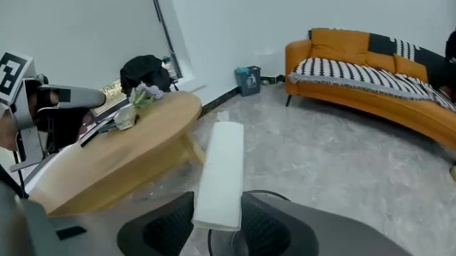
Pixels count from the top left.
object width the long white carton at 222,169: 3.3 cm
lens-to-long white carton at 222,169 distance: 10.2 cm
